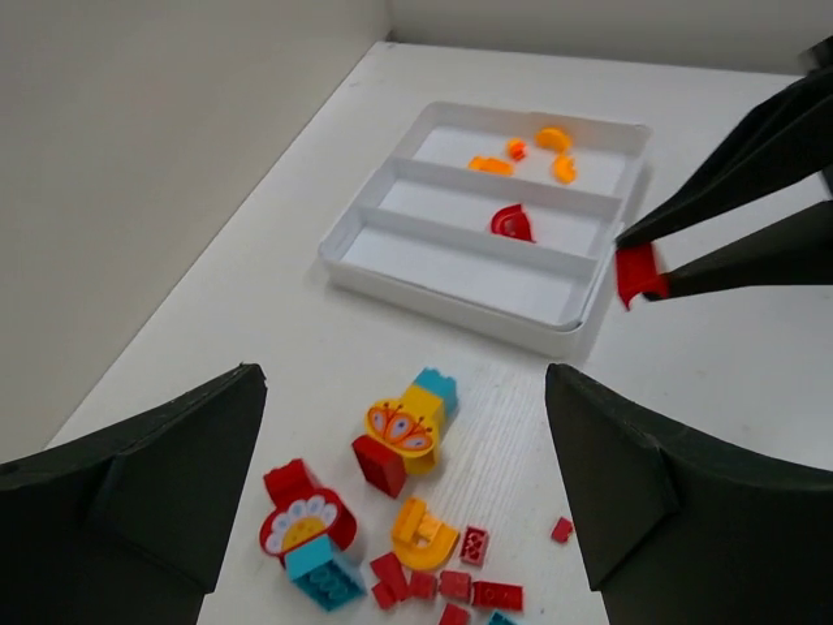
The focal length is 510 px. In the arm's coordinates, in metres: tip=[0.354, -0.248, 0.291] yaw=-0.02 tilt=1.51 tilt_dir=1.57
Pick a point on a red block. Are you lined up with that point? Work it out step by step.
Red block: at (383, 465)
Spot straight below the gripper: (489, 555)
Gap right in the image: about -0.066 m
Gap up in the image: about 0.052 m
Image right, in the arm's axes = (cos(yaw), sin(yaw)) = (cos(-0.02), sin(-0.02)) = (1.000, -0.020)
Image up, in the arm's axes = (-sin(yaw), cos(yaw)) = (0.020, 1.000)
Move = gap right * image right + gap up * image up = -0.066 * (1.000, -0.020) + 0.052 * (0.020, 1.000) = (-0.065, 0.053) m
New position = tip + move = (0.354, -0.248) + (-0.065, 0.053) = (0.289, -0.195) m
Distance to move = sqrt((-0.065)^2 + 0.053^2) = 0.084 m
Lined up (within 0.02 m)? 0.084 >= 0.02, so no
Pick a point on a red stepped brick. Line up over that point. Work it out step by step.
Red stepped brick: at (475, 539)
Spot straight below the gripper: (489, 555)
Gap right in the image: about -0.009 m
Gap up in the image: about 0.010 m
Image right, in the arm's axes = (cos(yaw), sin(yaw)) = (cos(-0.02), sin(-0.02)) = (1.000, -0.020)
Image up, in the arm's axes = (-sin(yaw), cos(yaw)) = (0.020, 1.000)
Move = gap right * image right + gap up * image up = -0.009 * (1.000, -0.020) + 0.010 * (0.020, 1.000) = (-0.009, 0.010) m
New position = tip + move = (0.354, -0.248) + (-0.009, 0.010) = (0.345, -0.238) m
Distance to move = sqrt((-0.009)^2 + 0.010^2) = 0.013 m
Lined up to begin with (within 0.02 m)? 0.013 < 0.02, so yes
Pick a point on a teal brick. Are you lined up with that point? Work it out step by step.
Teal brick: at (319, 569)
Spot straight below the gripper: (489, 555)
Gap right in the image: about -0.108 m
Gap up in the image: about -0.015 m
Image right, in the arm's axes = (cos(yaw), sin(yaw)) = (cos(-0.02), sin(-0.02)) = (1.000, -0.020)
Image up, in the arm's axes = (-sin(yaw), cos(yaw)) = (0.020, 1.000)
Move = gap right * image right + gap up * image up = -0.108 * (1.000, -0.020) + (-0.015) * (0.020, 1.000) = (-0.108, -0.013) m
New position = tip + move = (0.354, -0.248) + (-0.108, -0.013) = (0.246, -0.261) m
Distance to move = sqrt((-0.108)^2 + (-0.013)^2) = 0.109 m
Lined up (within 0.02 m)? 0.109 >= 0.02, so no
